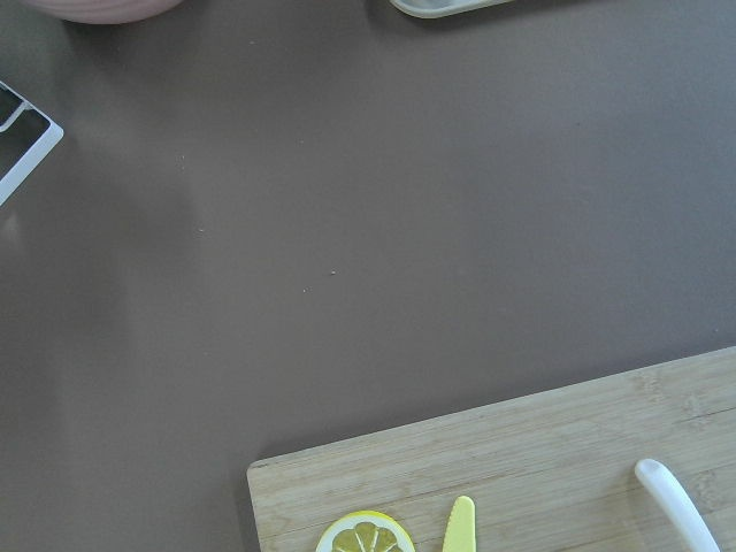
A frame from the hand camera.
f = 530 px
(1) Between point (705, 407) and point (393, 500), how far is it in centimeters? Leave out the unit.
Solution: 19.5
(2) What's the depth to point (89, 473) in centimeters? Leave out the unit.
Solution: 32.2
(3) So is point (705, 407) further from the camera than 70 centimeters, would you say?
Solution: No
